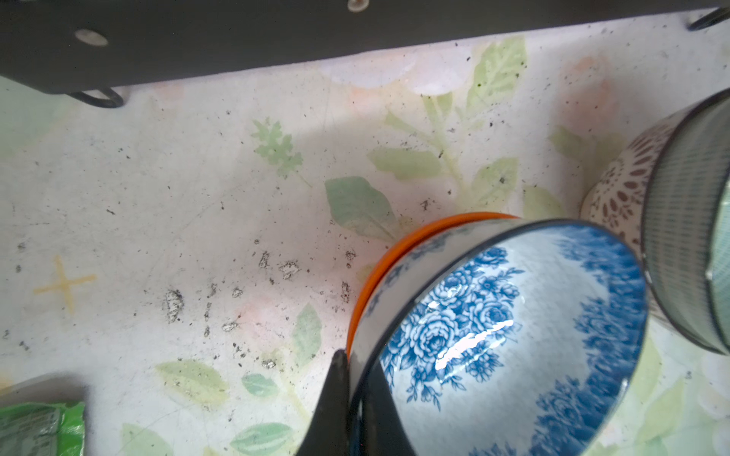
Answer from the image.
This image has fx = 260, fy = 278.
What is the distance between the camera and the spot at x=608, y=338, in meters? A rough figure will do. Around 0.11 meters
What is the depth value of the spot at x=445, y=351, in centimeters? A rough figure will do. Around 13 centimeters
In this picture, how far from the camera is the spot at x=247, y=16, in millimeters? Around 94 millimeters
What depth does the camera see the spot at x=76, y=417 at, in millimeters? Around 142 millimeters
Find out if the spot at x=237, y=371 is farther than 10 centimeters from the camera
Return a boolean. True
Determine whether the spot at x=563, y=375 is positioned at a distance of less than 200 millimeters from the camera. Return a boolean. True
